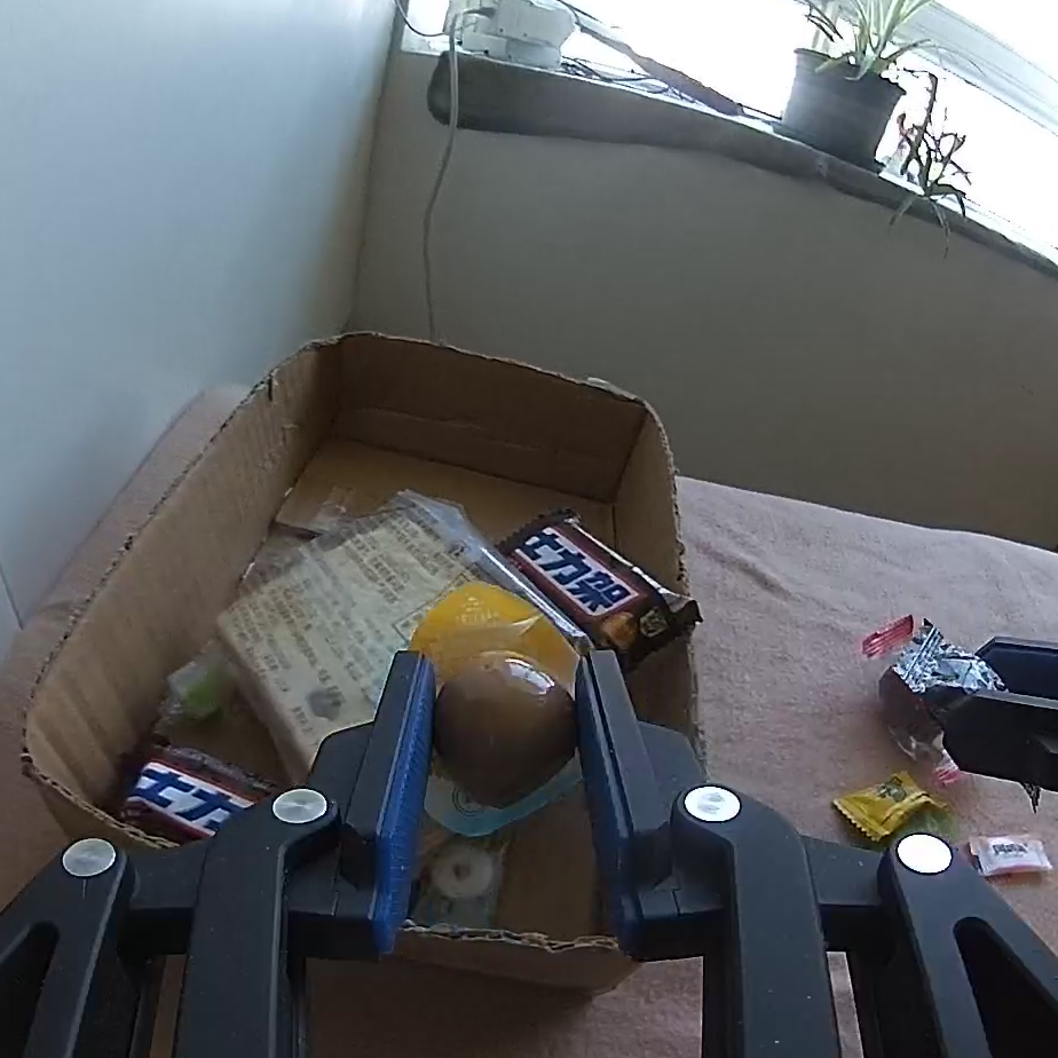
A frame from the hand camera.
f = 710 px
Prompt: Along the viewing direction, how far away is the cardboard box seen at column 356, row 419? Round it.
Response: 36 cm

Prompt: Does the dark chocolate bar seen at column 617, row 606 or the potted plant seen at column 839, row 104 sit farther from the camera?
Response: The potted plant

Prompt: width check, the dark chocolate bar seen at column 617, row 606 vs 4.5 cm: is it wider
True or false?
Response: False

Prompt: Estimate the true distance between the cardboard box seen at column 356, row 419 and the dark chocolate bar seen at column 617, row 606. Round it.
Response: 20 cm

